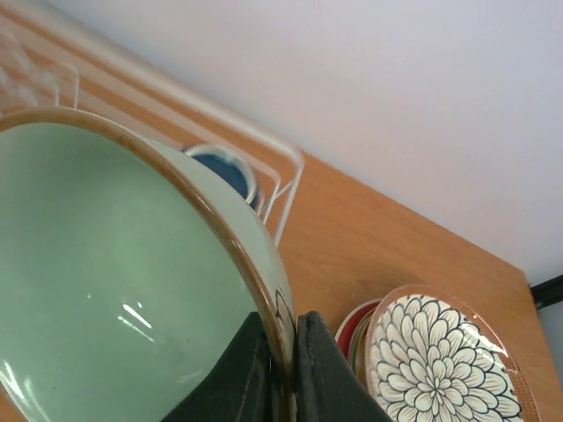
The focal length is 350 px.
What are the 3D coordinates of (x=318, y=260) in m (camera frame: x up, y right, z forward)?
(-0.065, 0.046, 0.435)

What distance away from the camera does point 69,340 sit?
0.133 metres

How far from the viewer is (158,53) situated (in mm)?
505

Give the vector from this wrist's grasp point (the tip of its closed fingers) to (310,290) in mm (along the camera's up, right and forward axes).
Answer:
(-63, 33, 308)

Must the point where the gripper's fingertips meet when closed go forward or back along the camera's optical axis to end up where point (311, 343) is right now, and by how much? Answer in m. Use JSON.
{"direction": "back", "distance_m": 0.024}

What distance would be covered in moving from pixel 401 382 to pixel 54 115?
360 mm

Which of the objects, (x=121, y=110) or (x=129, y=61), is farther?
(x=129, y=61)

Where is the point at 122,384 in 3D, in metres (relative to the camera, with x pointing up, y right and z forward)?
(-0.069, -0.063, 0.134)

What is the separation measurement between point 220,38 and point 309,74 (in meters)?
0.131

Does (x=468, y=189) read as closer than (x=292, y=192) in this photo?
No

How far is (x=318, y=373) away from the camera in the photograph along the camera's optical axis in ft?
0.199

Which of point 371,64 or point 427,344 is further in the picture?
point 371,64

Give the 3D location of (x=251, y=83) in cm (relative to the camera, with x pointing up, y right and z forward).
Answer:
(18.3, -4.4, 50.2)

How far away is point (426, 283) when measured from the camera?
498 millimetres

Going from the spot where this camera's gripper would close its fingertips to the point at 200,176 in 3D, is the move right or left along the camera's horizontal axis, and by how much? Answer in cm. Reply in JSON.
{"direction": "left", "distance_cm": 2.1}

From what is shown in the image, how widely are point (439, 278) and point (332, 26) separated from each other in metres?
0.386

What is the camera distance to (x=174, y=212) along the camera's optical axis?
0.425 ft

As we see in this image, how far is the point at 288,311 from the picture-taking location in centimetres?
8.3

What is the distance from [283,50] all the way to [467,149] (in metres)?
0.294

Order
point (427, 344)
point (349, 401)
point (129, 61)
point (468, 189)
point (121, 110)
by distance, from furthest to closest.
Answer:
point (468, 189) > point (129, 61) > point (121, 110) > point (427, 344) > point (349, 401)

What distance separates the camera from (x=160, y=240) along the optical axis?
0.448 feet

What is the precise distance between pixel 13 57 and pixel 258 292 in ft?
1.629

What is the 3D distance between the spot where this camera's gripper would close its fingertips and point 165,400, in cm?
7.3

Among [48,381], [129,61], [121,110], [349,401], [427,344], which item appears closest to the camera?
[349,401]

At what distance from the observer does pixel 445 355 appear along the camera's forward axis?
37.6cm

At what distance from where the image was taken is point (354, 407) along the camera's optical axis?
51mm

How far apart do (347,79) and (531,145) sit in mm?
266
